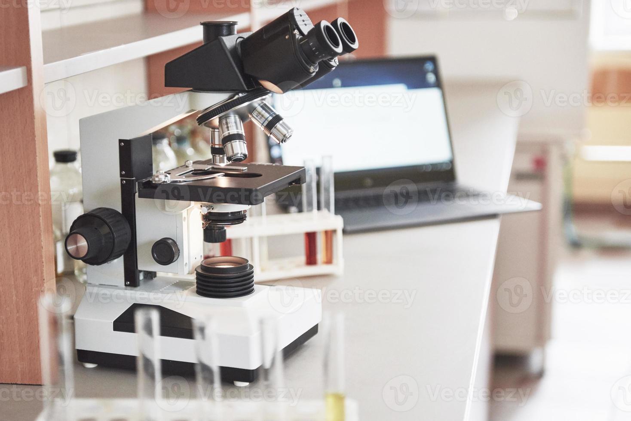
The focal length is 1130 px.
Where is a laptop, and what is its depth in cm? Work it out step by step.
Location: (375, 152)
Opposite edges: (303, 88), (537, 209)
Size in the image = √((537 - 303)² + (209 - 88)²) = 263 px
Actual size ≈ 37.1 cm
Depth = focal length × actual size / size in the image = 1130 × 37.1 / 263 = 159.4 cm
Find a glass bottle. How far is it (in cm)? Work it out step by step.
Location: (64, 203)
Opposite edges: (63, 273), (65, 151)
Size in the image = √((65 - 63)² + (273 - 151)²) = 122 px
Actual size ≈ 13.8 cm
Depth = focal length × actual size / size in the image = 1130 × 13.8 / 122 = 127.8 cm
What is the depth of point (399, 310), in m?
1.20
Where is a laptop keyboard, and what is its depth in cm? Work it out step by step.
Location: (400, 197)
Opposite edges: (335, 203), (475, 191)
Size in the image = √((475 - 335)² + (203 - 191)²) = 141 px
Actual size ≈ 19.6 cm
Depth = focal length × actual size / size in the image = 1130 × 19.6 / 141 = 157.1 cm
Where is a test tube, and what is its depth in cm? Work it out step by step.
Location: (327, 205)
Opposite edges: (327, 155), (327, 263)
Size in the image = 263 - 155 = 108 px
Actual size ≈ 12.8 cm
Depth = focal length × actual size / size in the image = 1130 × 12.8 / 108 = 133.9 cm
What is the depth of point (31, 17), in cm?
99.6
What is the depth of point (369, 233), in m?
1.45
